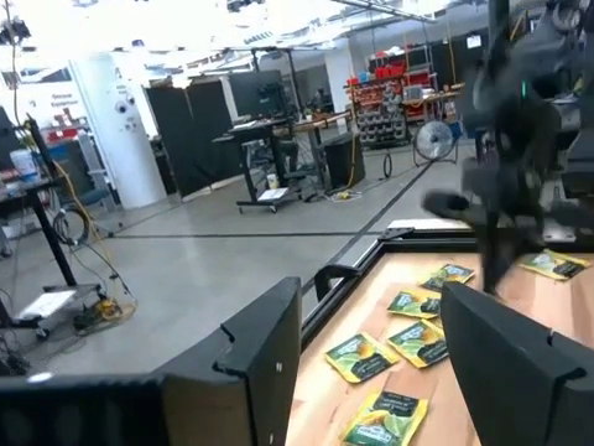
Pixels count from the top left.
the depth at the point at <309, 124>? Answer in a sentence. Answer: I'd say 4.89 meters.
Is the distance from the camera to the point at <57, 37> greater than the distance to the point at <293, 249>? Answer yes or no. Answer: Yes.
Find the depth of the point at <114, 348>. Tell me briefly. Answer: About 2.55 meters from the camera.
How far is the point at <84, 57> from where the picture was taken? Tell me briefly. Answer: About 5.81 meters.
